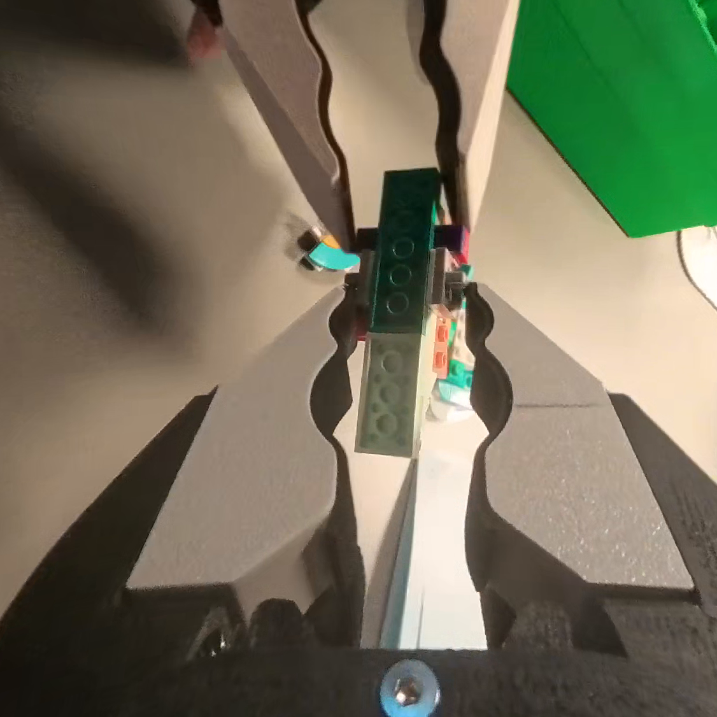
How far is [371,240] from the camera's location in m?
0.147

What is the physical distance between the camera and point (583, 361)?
0.300m

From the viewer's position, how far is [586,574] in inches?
2.47

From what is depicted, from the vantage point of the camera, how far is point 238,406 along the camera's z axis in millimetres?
96

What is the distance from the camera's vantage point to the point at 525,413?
0.087 metres

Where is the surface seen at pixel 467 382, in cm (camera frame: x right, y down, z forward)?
(5.0, 1.0, 21.9)

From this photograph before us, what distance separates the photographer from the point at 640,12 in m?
0.216

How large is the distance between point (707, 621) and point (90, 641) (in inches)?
2.79

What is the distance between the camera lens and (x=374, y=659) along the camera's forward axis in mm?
54

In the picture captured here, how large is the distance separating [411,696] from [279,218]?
0.169 metres

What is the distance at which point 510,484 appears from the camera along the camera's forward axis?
0.076m

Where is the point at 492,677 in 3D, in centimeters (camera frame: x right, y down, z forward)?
(1.4, 3.2, 5.1)

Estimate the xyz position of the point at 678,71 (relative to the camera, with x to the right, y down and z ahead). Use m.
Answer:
(0.161, -0.143, 0.231)

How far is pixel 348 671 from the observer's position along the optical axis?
0.175 feet
